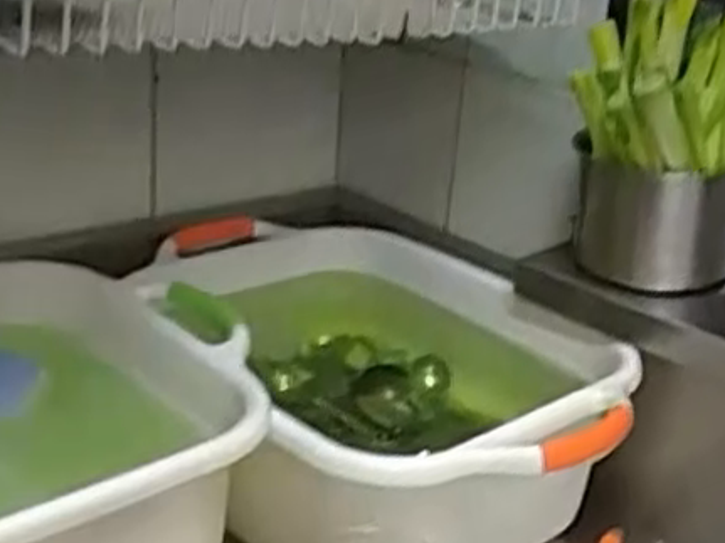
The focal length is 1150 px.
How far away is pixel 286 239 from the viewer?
1.17 m

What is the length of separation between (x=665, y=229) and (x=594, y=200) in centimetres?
7.5

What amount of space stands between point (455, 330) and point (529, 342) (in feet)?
0.25

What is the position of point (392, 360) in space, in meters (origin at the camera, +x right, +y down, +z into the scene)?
(0.028, 0.082, 1.052)

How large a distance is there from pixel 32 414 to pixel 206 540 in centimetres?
16.8

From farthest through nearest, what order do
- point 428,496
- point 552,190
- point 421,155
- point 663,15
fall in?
point 421,155 → point 552,190 → point 663,15 → point 428,496

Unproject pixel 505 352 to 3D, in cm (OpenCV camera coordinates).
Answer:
(13.1, 7.4, 105.1)

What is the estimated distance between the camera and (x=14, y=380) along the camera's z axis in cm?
89.3

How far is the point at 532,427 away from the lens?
0.84 m

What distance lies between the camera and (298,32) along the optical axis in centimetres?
77.0

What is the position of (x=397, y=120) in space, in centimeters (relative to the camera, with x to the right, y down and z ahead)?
(3.9, -16.6, 125.6)

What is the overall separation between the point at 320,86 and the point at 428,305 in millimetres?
255

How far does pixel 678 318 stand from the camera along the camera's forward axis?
0.99m

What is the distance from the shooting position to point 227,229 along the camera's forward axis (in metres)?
1.14

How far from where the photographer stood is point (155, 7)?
28.77 inches

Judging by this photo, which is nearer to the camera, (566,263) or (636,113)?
(636,113)

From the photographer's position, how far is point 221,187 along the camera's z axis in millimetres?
1332

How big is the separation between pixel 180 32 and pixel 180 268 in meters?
0.42

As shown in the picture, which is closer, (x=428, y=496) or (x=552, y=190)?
(x=428, y=496)

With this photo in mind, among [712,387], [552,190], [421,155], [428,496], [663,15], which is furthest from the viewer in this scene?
[421,155]

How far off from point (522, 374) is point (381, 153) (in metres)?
0.39

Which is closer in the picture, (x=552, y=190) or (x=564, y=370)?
(x=564, y=370)

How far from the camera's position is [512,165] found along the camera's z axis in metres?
1.18
